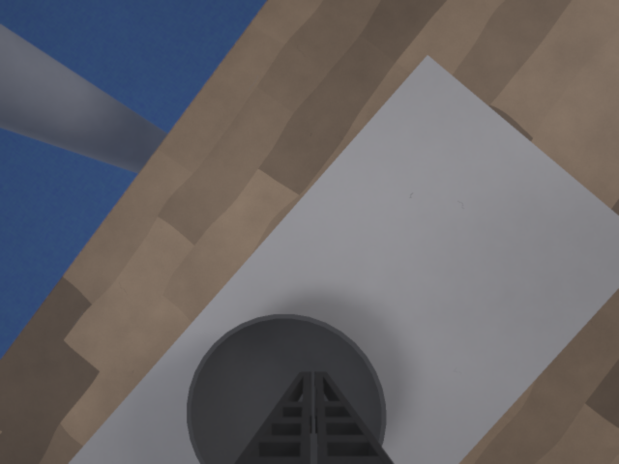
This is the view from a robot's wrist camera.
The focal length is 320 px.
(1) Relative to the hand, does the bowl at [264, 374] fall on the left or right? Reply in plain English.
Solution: It's left for the bowl.
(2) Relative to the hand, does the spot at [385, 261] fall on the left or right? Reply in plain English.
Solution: It's right for the spot at [385, 261].
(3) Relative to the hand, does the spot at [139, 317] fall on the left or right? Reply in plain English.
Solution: It's left for the spot at [139, 317].
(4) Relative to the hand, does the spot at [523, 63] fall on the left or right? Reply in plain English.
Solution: It's right for the spot at [523, 63].
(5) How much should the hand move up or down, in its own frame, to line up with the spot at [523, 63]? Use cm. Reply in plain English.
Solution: Jog 16.2 cm up.
